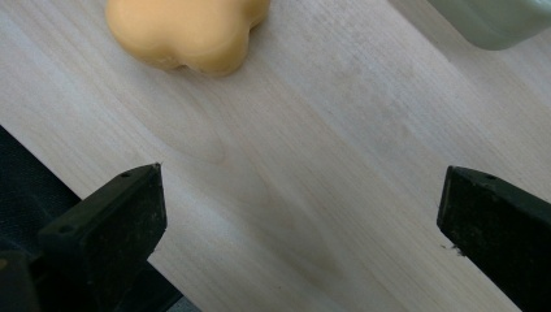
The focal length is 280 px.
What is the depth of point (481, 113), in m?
0.14
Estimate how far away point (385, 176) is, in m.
0.14
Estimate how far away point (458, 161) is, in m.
0.14
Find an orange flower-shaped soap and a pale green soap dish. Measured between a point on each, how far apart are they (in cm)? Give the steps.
Orange flower-shaped soap: pixel (174, 33), depth ≈ 10.2 cm
Pale green soap dish: pixel (494, 22), depth ≈ 11.4 cm
Difference across the image ≈ 12.6 cm
Depth difference = 11.4 - 10.2 = 1.2 cm
Distance = sqrt(difference across the image^2 + depth difference^2) = sqrt(12.6^2 + 1.2^2) = 12.7 cm
